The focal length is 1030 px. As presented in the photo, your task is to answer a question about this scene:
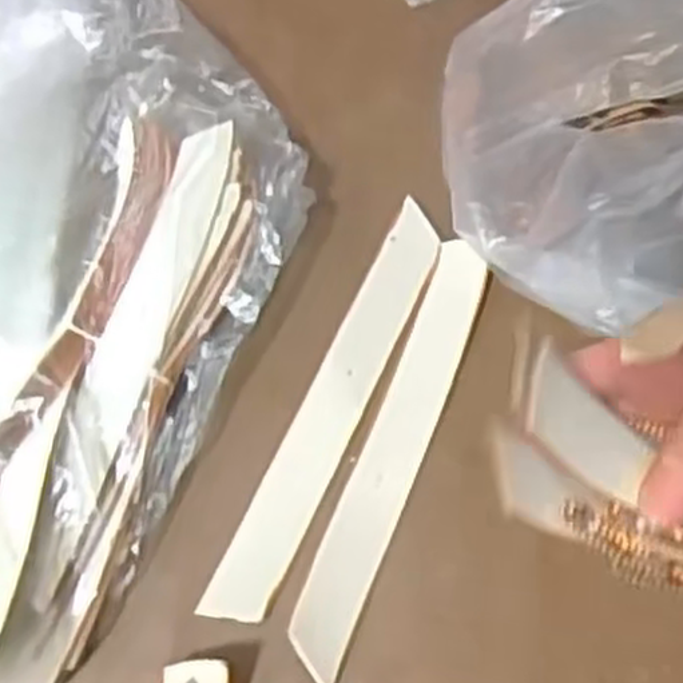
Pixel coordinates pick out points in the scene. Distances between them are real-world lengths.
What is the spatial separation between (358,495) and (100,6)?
28.5 cm

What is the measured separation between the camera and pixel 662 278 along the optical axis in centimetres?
50.0

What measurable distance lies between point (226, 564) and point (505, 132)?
0.809ft

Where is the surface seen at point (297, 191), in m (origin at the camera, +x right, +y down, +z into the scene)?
(-0.022, -0.075, 0.510)

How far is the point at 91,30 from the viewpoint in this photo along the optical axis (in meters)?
0.528

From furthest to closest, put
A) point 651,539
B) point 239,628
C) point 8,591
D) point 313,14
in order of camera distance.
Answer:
1. point 313,14
2. point 239,628
3. point 8,591
4. point 651,539

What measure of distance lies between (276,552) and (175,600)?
0.172 ft

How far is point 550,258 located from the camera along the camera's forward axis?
505mm

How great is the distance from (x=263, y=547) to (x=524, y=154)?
8.92 inches

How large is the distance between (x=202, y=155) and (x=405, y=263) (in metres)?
0.126

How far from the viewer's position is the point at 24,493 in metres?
0.457

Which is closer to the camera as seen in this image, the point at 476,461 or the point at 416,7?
the point at 476,461

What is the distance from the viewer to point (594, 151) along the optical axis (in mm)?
487

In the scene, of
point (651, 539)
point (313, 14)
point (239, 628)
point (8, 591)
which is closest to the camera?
point (651, 539)

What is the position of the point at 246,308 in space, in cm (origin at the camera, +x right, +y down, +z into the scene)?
(-4.6, -1.7, 50.0)

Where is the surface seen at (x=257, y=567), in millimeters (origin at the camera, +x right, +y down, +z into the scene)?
(-40, 106, 500)

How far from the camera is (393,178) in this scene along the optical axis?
0.571 meters

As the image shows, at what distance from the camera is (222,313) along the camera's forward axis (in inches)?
19.72

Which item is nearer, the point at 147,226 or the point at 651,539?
the point at 651,539

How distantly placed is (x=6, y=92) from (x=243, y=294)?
0.550ft

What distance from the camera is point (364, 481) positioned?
522 mm

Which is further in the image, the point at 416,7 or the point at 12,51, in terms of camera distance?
the point at 416,7

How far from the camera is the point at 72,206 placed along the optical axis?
50.8 cm
